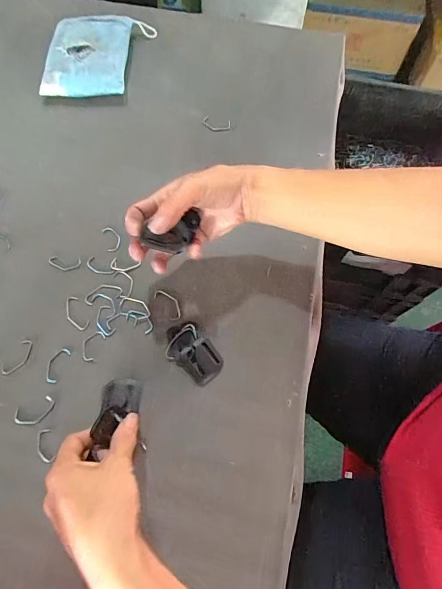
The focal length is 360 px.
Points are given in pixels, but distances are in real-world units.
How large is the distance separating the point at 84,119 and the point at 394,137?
22.53 inches

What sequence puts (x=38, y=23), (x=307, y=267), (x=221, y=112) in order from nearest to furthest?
(x=307, y=267) < (x=221, y=112) < (x=38, y=23)

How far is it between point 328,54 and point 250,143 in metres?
0.22

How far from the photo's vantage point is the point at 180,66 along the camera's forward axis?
1.897 feet

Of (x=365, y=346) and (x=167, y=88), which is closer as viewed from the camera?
(x=365, y=346)

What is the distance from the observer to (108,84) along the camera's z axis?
512 mm

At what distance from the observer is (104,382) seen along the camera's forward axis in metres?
0.36

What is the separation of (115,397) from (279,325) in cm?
18.4

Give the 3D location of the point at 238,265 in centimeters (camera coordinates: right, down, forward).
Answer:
(2.0, -3.3, 41.1)

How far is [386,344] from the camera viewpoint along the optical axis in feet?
1.60

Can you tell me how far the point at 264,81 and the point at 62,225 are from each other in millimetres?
380

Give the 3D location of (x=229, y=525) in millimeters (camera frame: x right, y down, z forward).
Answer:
(8, 203, 318)

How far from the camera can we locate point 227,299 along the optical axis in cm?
40.2

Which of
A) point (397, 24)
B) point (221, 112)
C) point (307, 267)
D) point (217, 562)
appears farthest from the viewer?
point (397, 24)

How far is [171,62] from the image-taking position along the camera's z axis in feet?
1.91

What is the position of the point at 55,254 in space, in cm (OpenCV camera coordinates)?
(-19.3, -4.7, 42.1)

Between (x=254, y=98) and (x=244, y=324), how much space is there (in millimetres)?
375

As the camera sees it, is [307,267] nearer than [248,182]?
No

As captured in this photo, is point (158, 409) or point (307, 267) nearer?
point (158, 409)

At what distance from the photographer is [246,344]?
0.39m

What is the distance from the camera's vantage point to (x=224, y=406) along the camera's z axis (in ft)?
1.18

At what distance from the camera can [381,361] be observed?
482mm

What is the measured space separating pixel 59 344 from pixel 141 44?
0.51 meters
